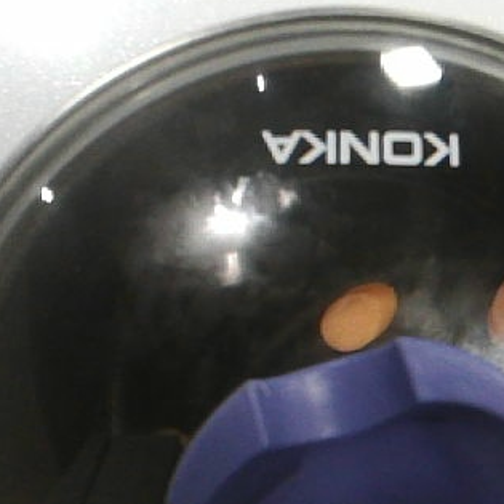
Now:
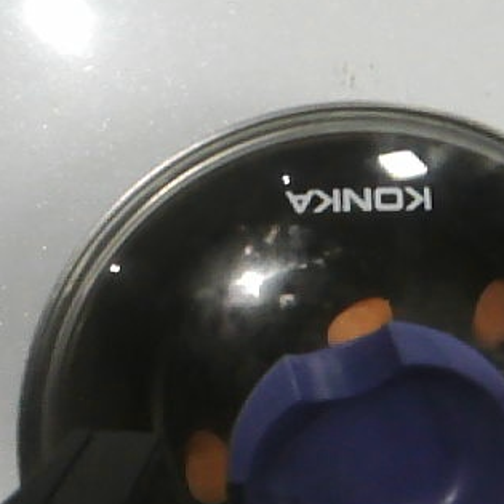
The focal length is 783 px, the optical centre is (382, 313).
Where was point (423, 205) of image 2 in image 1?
[448, 159]
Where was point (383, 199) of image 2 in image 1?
[394, 148]
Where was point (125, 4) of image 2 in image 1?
out of view
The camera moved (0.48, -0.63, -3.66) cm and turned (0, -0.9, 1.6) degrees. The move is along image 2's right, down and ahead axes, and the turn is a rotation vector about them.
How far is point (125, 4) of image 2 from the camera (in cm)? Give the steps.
Match in image 1: out of view, so can't triangulate
Depth ≈ 28.9 cm
